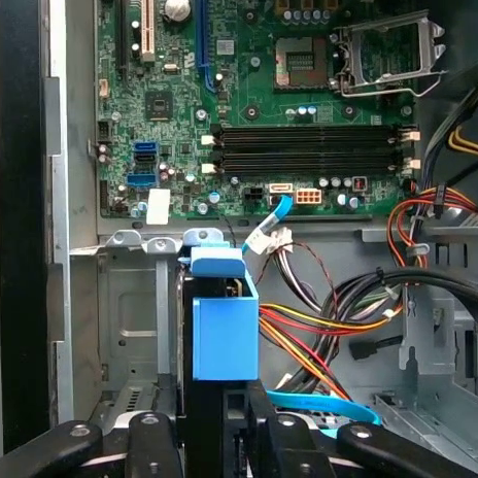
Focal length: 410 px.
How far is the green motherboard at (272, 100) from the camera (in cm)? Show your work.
Actual size ~ 24.1 cm
Edge pixels: (97, 100), (412, 100)
Apparent size = 412 - 97 = 315 px
Distance = focal length * actual size / apparent size = 410 * 24.1 / 315 = 31.4 cm
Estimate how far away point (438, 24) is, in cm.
28.8
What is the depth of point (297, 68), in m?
0.31
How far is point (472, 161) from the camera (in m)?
0.32
